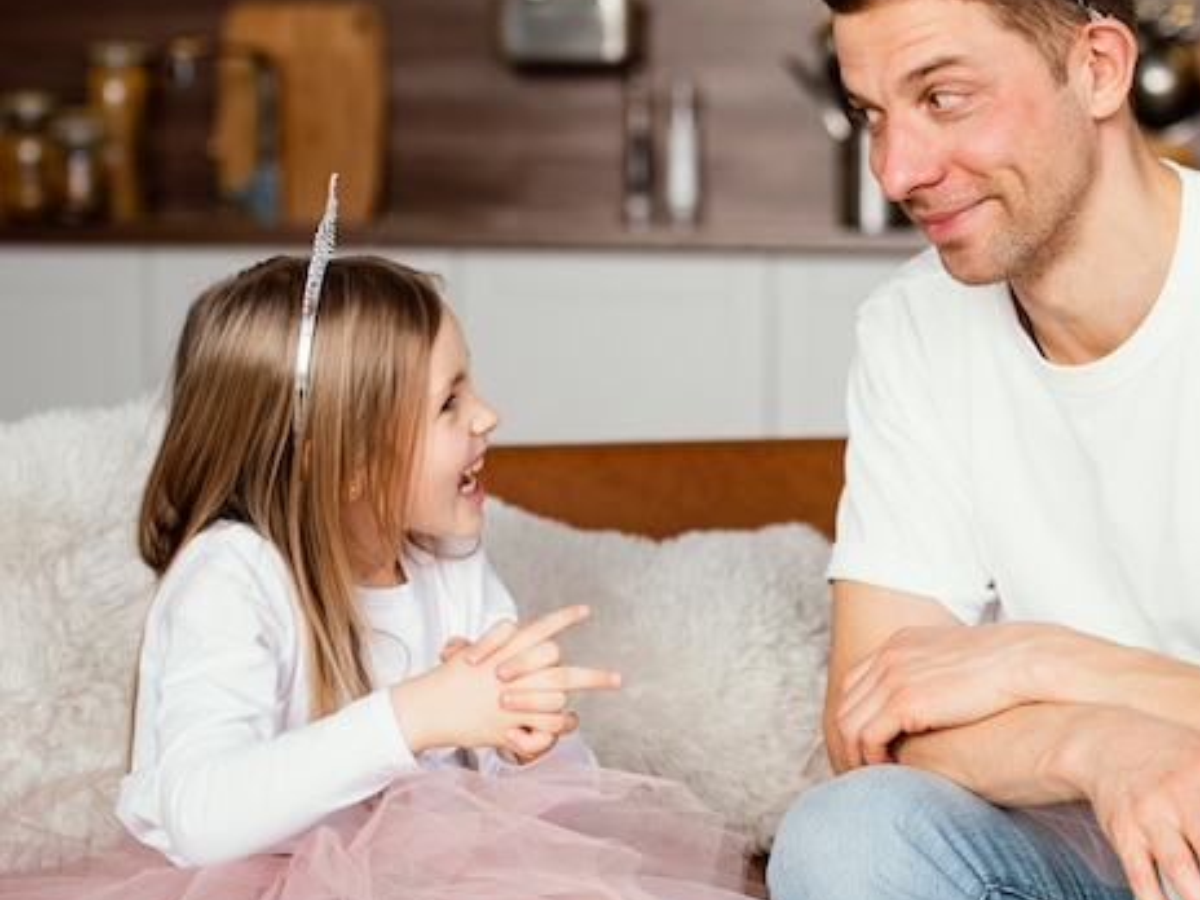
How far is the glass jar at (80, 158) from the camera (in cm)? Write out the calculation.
Opposite edges: (74, 107), (87, 221)
Physical size ≈ 21.5 cm
Apparent size = √((87 − 74)² + (221 − 107)²) = 115 px
Focal length ≈ 2260 px
Distance = focal length × physical size / apparent size = 2260 × 21.5 / 115 = 422.5 cm
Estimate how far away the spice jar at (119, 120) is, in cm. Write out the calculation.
Opposite edges: (118, 39), (118, 222)
Physical size ≈ 35.2 cm
Apparent size = 222 − 39 = 183 px
Distance = focal length × physical size / apparent size = 2260 × 35.2 / 183 = 434.7 cm
